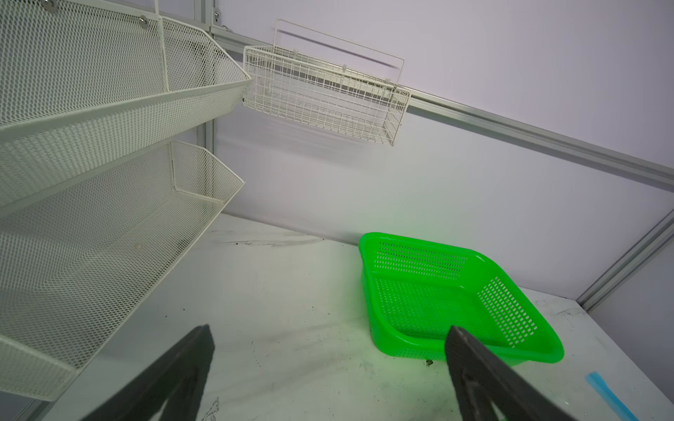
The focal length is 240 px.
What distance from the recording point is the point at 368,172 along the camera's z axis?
61.0 cm

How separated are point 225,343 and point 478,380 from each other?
413 millimetres

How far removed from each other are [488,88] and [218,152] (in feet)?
2.109

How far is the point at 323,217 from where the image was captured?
0.677 m

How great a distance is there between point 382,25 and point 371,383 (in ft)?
2.002

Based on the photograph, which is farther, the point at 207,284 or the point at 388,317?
the point at 388,317

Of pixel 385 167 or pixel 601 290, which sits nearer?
pixel 385 167

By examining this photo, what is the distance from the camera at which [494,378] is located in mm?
69

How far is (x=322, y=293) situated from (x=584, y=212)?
0.702 meters

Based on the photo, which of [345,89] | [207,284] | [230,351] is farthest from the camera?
[345,89]

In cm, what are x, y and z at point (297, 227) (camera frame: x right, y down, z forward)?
(-9.7, 5.7, 70.1)

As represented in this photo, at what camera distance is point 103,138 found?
166mm

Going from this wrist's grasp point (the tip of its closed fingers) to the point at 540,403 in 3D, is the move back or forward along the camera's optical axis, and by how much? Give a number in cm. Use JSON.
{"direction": "back", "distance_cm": 3.4}

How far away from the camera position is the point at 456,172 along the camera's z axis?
1.933 ft

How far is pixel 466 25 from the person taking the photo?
45.1 centimetres

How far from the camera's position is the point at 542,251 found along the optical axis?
2.209 ft

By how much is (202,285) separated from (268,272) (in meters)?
0.130

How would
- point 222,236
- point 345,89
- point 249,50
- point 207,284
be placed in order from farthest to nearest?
point 222,236, point 345,89, point 207,284, point 249,50

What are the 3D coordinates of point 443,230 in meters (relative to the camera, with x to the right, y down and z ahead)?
(0.316, 0.061, 0.665)

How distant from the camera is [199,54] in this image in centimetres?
34.9

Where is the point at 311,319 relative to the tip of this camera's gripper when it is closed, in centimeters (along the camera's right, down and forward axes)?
(-3.6, 15.3, 36.8)

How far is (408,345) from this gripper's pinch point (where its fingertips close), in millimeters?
336

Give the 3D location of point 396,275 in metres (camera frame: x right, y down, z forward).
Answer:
(0.167, 0.162, 0.606)

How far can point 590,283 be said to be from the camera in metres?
0.713

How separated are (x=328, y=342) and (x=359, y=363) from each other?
6.3 centimetres

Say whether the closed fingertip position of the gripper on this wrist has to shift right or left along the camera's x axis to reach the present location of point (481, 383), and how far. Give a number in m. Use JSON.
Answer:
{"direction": "right", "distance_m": 0.049}

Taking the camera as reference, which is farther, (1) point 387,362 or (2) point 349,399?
(1) point 387,362
